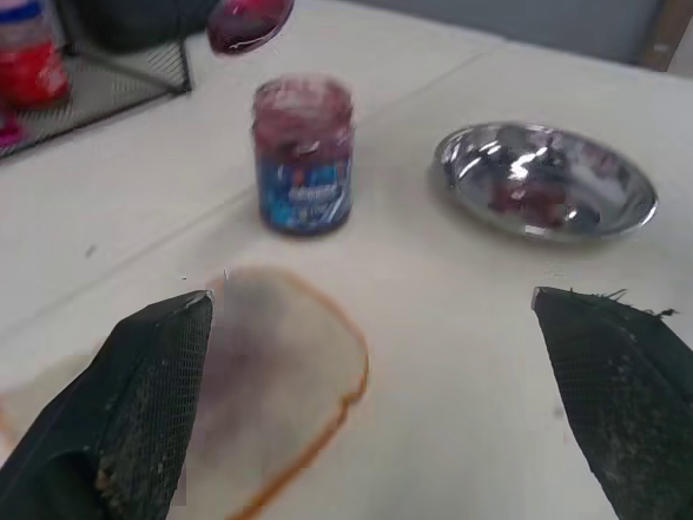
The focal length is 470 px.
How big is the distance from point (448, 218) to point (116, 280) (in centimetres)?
20.2

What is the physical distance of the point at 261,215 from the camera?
29.0cm

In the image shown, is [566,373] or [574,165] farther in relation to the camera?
[574,165]

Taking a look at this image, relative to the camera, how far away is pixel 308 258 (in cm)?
26.8

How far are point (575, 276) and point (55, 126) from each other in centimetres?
40.1

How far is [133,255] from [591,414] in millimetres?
247

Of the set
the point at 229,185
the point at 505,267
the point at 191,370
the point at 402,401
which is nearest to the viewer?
the point at 191,370

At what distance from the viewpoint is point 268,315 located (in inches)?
8.47

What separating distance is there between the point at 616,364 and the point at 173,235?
0.834ft

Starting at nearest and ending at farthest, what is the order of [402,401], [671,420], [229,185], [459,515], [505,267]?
[671,420] < [459,515] < [402,401] < [505,267] < [229,185]

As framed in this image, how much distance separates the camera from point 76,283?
0.803 feet

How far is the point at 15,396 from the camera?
17.7 cm

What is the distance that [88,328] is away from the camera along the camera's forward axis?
0.222 m

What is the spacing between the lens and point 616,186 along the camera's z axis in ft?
1.020

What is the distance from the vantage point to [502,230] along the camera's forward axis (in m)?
0.297

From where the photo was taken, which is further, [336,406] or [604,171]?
[604,171]

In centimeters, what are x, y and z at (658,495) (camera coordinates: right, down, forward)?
(4.4, 3.3, 6.6)

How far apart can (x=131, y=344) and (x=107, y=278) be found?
20.3 centimetres

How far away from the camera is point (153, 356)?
0.231 ft

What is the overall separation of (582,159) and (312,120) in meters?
0.206

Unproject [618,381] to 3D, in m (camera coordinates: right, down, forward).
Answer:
(0.043, 0.019, 0.074)

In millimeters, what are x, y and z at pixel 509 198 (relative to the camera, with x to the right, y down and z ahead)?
(111, -42, 321)

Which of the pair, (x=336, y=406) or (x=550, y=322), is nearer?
(x=550, y=322)
